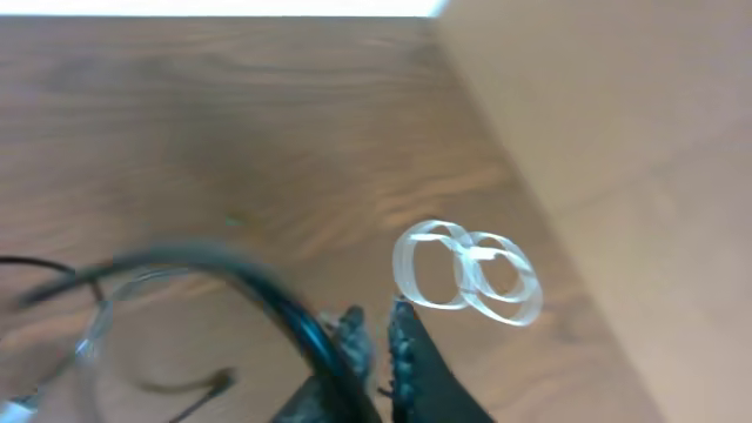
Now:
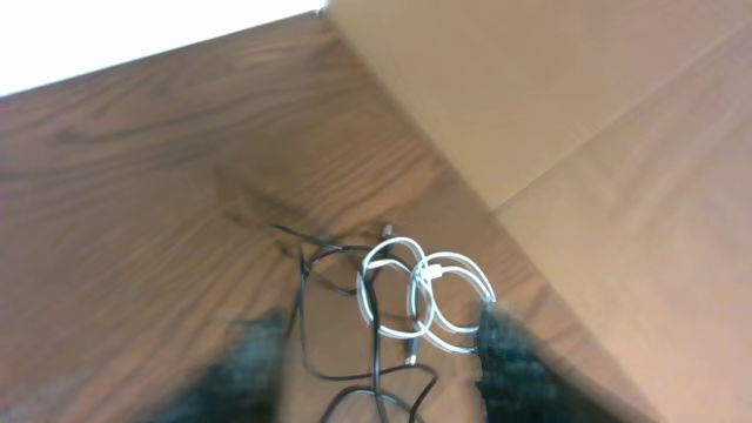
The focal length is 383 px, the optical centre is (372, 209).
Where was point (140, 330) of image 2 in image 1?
[248, 230]
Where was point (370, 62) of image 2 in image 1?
[460, 69]
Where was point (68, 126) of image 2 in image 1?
[214, 54]
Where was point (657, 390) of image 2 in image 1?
[679, 408]
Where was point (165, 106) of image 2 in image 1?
[290, 59]
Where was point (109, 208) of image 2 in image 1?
[236, 126]
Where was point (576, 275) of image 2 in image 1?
[618, 285]
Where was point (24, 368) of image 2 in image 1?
[154, 232]
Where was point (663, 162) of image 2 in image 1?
[727, 182]
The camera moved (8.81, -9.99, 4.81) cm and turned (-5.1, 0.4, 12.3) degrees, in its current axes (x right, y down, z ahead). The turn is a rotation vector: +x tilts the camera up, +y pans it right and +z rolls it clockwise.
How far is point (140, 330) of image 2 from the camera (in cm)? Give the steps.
In image 1: (248, 230)
Lens distortion: small
With the camera's turn undone = (248, 230) rotated by (5.1, -0.4, -12.3) degrees = (249, 222)
Parallax in x = 249 - 140 = 109 px
Pixels from centre = 249 - 372 = -123 px
Depth = (focal length * move right - pixels from centre * move ahead) / parallax = (383 * 8.81 - (-123) * 4.81) / 109 = (3374.23 - (-591.63)) / 109 = 3965.86 / 109 = 36.4 cm
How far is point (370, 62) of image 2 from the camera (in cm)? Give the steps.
In image 1: (460, 69)
Lens distortion: small
With the camera's turn undone = (460, 69) rotated by (5.1, -0.4, -12.3) degrees = (424, 13)
Parallax in x = 424 - 370 = 54 px
Pixels from centre = 424 - 372 = 52 px
Depth = (focal length * move right - pixels from centre * move ahead) / parallax = (383 * 8.81 - 52 * 4.81) / 54 = (3374.23 - 250.12) / 54 = 3124.11 / 54 = 57.9 cm
